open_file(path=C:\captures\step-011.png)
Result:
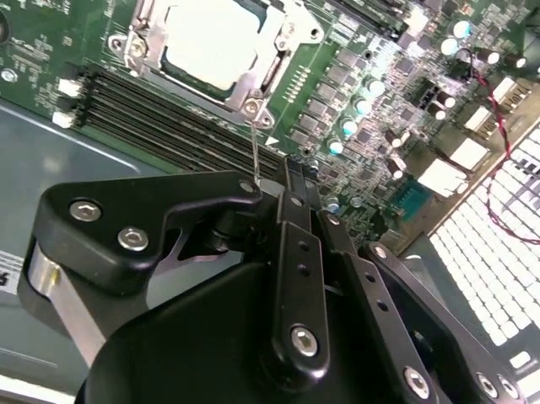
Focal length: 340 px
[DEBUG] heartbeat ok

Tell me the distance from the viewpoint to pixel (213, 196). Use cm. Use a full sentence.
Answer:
The z-distance from the camera to pixel (213, 196) is 9.9 centimeters.
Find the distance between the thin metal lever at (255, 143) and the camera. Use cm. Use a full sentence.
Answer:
The z-distance from the camera to the thin metal lever at (255, 143) is 21.0 centimeters.
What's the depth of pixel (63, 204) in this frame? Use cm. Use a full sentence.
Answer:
In this image, the depth of pixel (63, 204) is roughly 7.1 centimeters.
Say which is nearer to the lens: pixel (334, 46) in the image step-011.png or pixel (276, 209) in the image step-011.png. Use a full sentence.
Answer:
Of pixel (334, 46) in the image step-011.png and pixel (276, 209) in the image step-011.png, the camera is closer to pixel (276, 209) in the image step-011.png.
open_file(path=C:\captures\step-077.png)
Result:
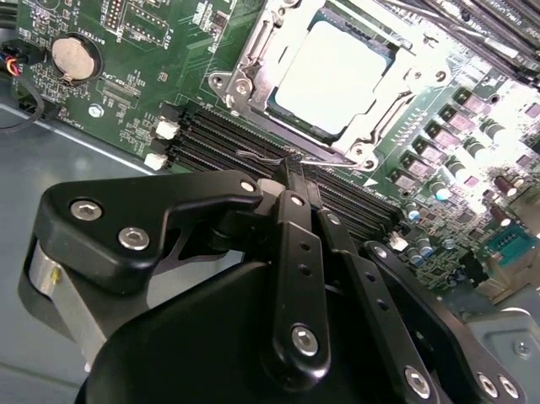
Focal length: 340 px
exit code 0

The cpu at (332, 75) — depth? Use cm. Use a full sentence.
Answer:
From the viewpoint of this photo, the cpu at (332, 75) is 15.6 centimeters away.
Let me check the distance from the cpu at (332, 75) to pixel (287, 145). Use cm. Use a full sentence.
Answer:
Pixel (287, 145) lies at a distance from the cpu at (332, 75) of about 4.5 centimeters.
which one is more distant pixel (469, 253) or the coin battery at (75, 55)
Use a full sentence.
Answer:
Of pixel (469, 253) and the coin battery at (75, 55), the more distant from the viewpoint is pixel (469, 253).
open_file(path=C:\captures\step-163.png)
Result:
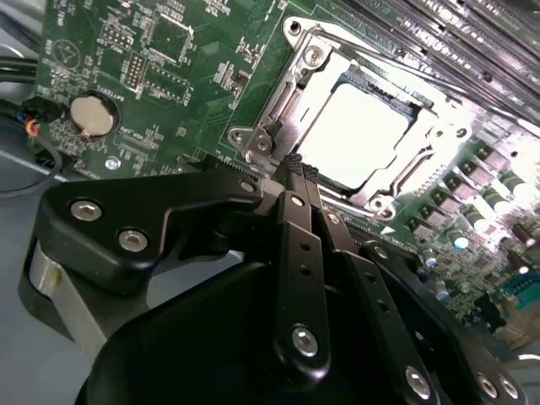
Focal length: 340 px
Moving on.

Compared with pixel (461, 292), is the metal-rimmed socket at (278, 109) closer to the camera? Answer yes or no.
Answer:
Yes.
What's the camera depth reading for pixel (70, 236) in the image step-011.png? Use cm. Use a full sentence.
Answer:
The z-distance from the camera to pixel (70, 236) in the image step-011.png is 6.6 centimeters.
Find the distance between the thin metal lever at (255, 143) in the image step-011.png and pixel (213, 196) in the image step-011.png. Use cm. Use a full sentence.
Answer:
As the crow flies, the thin metal lever at (255, 143) in the image step-011.png to pixel (213, 196) in the image step-011.png is 11.6 centimeters.
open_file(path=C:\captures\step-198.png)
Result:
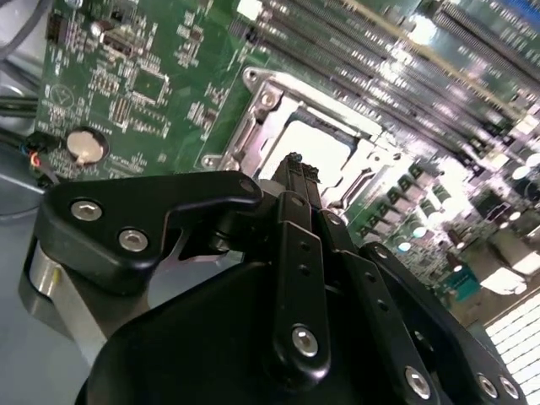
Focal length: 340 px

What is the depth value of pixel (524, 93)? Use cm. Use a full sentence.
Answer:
The depth at pixel (524, 93) is 17.1 centimeters.
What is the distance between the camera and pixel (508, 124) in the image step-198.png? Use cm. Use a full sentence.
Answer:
Pixel (508, 124) in the image step-198.png appears at a camera distance of 17.1 centimeters.
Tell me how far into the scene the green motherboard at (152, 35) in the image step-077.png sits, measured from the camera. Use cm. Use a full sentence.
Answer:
The distance between the camera and the green motherboard at (152, 35) in the image step-077.png comes out to 15.8 centimeters.
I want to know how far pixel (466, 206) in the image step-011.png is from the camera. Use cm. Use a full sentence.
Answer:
The camera sees pixel (466, 206) in the image step-011.png at a depth of 18.6 centimeters.
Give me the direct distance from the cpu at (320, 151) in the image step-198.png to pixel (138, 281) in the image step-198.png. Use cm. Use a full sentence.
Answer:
The distance separating the cpu at (320, 151) in the image step-198.png and pixel (138, 281) in the image step-198.png is roughly 13.5 centimeters.
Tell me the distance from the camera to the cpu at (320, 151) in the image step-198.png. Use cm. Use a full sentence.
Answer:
Judging by eye, the cpu at (320, 151) in the image step-198.png is 18.5 centimeters from the camera.
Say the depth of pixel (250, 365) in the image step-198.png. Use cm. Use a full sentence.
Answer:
In camera coordinates, pixel (250, 365) in the image step-198.png has a depth of 6.1 centimeters.
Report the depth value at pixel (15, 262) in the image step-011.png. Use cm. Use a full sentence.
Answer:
In camera coordinates, pixel (15, 262) in the image step-011.png has a depth of 13.0 centimeters.
